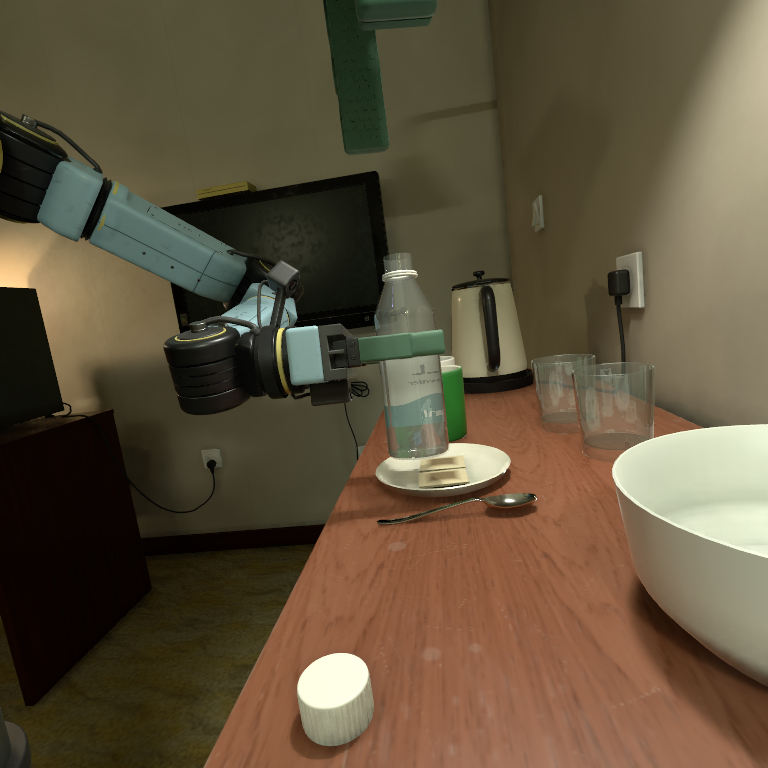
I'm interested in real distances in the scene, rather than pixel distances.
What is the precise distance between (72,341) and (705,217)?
235.4 centimetres

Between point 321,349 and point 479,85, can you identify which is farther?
point 479,85

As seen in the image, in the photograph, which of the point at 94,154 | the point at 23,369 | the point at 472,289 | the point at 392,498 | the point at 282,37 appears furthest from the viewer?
the point at 94,154

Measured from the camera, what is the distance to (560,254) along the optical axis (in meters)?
1.136

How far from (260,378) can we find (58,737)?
4.735ft

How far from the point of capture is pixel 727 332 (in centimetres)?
51.5

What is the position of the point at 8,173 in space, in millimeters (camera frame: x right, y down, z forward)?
(-406, -228, 506)

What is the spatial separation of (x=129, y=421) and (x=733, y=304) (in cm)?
225.0

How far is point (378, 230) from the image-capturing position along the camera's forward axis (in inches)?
69.65

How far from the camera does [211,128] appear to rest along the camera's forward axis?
1882mm

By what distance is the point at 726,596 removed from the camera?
0.190 m

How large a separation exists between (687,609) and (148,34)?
245.3 cm

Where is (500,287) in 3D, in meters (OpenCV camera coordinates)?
(0.228, -0.189, 0.918)

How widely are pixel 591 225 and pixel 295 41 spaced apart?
1.537 meters

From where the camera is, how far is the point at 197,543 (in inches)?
85.79

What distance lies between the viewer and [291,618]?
0.296 metres

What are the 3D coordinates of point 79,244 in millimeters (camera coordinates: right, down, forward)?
(-1313, -601, 2019)

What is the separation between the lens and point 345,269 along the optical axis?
71.20 inches

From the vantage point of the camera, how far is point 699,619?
0.206 metres

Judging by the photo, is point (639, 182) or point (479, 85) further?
point (479, 85)

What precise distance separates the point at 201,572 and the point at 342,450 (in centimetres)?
78.9

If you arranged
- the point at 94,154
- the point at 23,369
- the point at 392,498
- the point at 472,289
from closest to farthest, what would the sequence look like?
the point at 392,498 → the point at 472,289 → the point at 23,369 → the point at 94,154

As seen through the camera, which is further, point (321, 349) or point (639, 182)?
point (639, 182)
